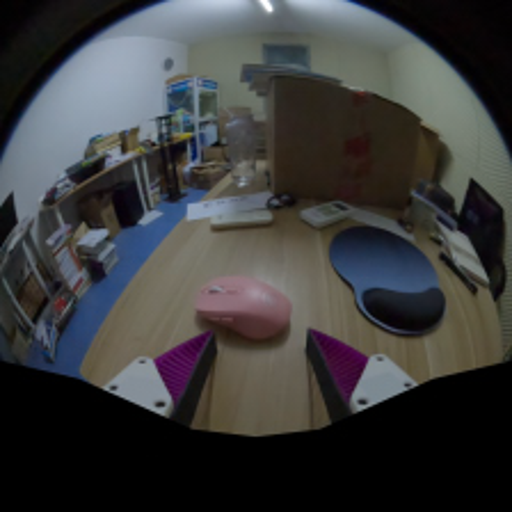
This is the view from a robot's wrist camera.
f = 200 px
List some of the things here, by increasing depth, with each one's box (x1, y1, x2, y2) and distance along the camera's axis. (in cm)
pink computer mouse: [197, 277, 293, 341], 19.3 cm
dark blue mouse pad: [329, 226, 446, 336], 24.6 cm
white calculator: [299, 201, 352, 229], 37.6 cm
large cardboard box: [265, 78, 434, 208], 38.0 cm
white paper sheet: [350, 206, 416, 242], 40.8 cm
clear plastic bottle: [226, 114, 256, 187], 45.8 cm
white paper sheet: [187, 192, 272, 219], 46.9 cm
large cardboard box: [78, 192, 121, 240], 144.6 cm
large cardboard box: [119, 128, 139, 153], 170.6 cm
large cardboard box: [203, 146, 226, 162], 281.5 cm

